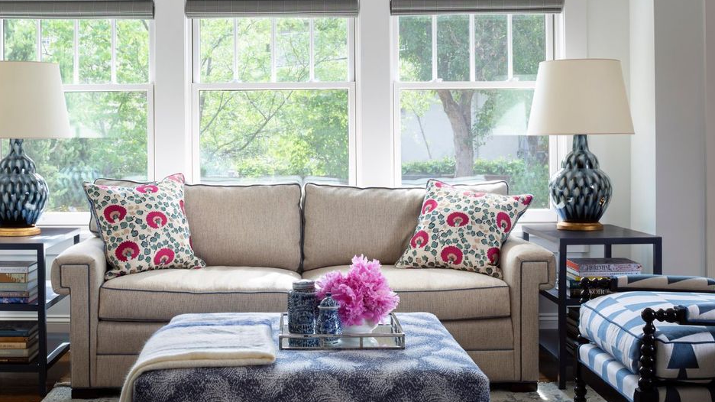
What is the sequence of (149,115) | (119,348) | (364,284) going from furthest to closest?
(149,115), (119,348), (364,284)

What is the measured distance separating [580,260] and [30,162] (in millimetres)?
2821

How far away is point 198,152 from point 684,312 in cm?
299

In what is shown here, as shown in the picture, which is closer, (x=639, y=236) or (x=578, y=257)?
(x=639, y=236)

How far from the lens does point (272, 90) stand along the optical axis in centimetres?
489

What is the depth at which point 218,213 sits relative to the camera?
437 centimetres

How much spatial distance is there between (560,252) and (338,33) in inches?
71.9

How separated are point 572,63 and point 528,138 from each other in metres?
0.77

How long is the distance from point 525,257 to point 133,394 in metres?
2.00

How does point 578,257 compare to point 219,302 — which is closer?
point 219,302

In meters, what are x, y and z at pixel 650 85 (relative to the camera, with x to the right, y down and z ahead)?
(1.58, -0.62, 4.70)

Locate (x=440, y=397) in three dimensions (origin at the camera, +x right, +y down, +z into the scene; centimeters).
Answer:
(25, 59, 254)

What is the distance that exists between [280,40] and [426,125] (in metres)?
0.97

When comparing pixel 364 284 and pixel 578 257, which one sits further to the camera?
pixel 578 257

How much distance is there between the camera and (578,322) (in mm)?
3542

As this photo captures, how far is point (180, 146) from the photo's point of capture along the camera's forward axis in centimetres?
481

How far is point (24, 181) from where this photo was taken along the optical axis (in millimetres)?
4166

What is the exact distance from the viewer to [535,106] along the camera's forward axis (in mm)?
4429

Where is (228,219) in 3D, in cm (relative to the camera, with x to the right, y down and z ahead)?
(-67, 10, 436)

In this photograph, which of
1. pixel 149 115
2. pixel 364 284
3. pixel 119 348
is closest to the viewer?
pixel 364 284

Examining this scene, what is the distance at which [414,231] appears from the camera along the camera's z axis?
4404 millimetres

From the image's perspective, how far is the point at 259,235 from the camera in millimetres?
4349

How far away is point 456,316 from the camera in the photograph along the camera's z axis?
3824mm
